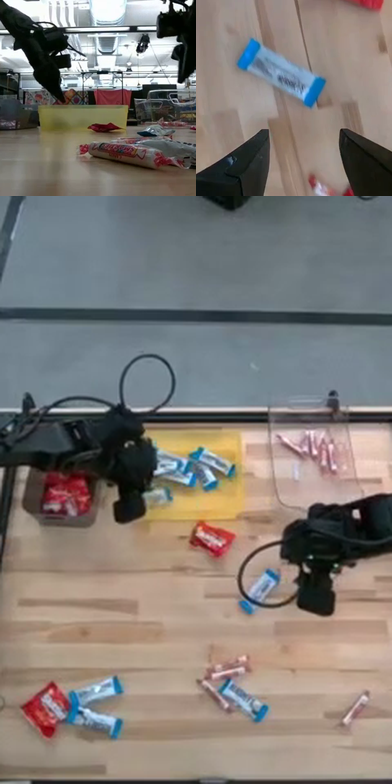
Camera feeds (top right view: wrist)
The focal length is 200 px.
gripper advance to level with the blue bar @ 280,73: 0.106 m
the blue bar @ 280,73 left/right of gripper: Left
